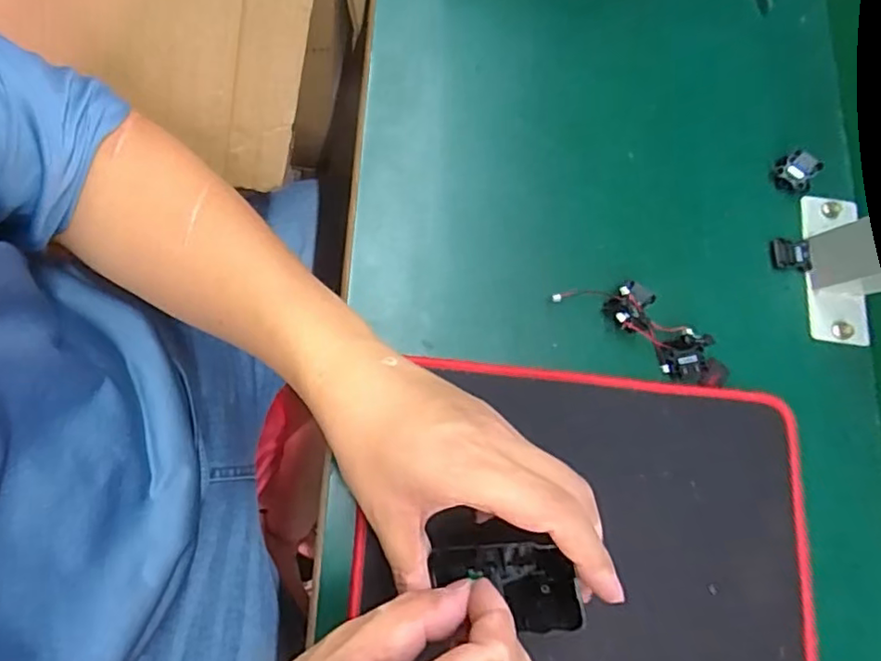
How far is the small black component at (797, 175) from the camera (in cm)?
40.2
